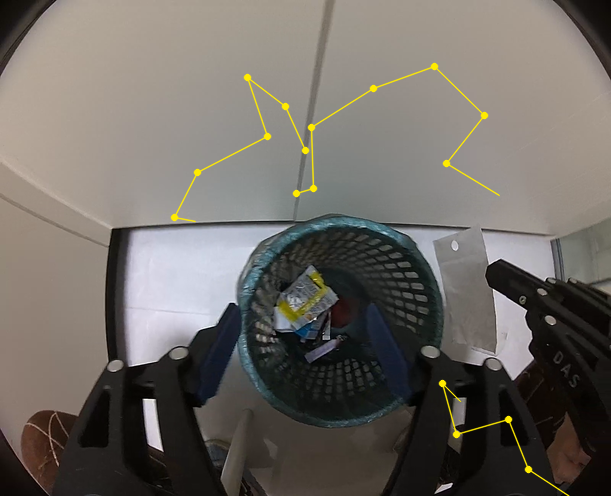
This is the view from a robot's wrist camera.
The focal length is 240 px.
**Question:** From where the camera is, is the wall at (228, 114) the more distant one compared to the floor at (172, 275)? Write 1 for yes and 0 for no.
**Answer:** 0

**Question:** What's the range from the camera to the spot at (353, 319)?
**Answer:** Approx. 0.476m.

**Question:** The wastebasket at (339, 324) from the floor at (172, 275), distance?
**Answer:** Approx. 0.412m.

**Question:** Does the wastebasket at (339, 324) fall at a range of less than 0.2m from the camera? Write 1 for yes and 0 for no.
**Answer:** 0

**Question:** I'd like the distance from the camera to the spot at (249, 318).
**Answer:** Approx. 0.277m.

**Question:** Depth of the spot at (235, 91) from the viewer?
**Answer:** Approx. 0.167m.

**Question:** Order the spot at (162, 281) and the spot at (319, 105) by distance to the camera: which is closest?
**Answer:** The spot at (319, 105).

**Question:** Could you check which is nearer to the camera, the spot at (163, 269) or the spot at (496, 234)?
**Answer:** The spot at (163, 269).

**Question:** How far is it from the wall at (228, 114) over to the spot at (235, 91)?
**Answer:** Approx. 0.033m.

